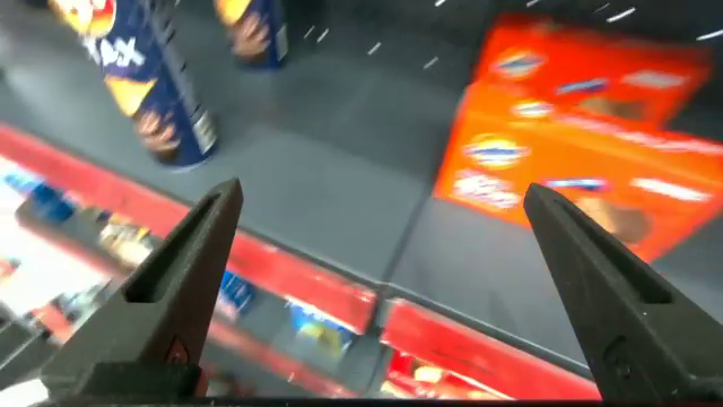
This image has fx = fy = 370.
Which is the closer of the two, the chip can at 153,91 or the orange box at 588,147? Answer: Between the chip can at 153,91 and the orange box at 588,147, the one that comes first in depth is the orange box.
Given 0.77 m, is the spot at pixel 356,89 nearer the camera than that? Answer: yes
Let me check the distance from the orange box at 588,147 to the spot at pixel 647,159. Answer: The vector from the orange box at 588,147 to the spot at pixel 647,159 has a length of 31 mm.
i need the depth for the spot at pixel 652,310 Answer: The spot at pixel 652,310 has a depth from the camera of 72 mm.
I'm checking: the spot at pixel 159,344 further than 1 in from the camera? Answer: yes
